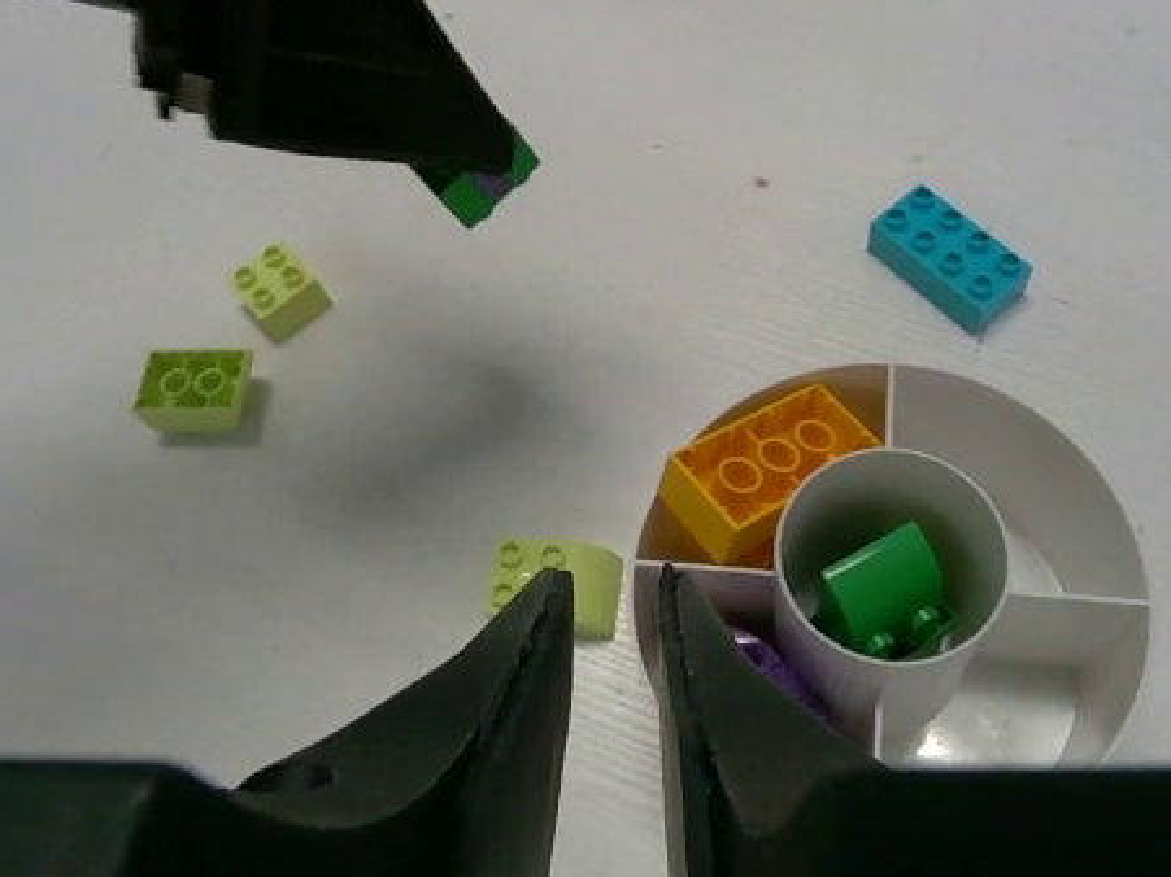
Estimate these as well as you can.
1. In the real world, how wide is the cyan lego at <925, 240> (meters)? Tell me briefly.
For the cyan lego at <925, 240>, the width is 0.036m.
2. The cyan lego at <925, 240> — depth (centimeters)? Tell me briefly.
From the lens, the cyan lego at <925, 240> is about 43.0cm away.
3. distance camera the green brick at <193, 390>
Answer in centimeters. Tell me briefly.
In this image, the depth of the green brick at <193, 390> is roughly 44.1cm.
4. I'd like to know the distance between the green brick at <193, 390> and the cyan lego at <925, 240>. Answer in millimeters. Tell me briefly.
The green brick at <193, 390> and the cyan lego at <925, 240> sit about 322mm from each other.
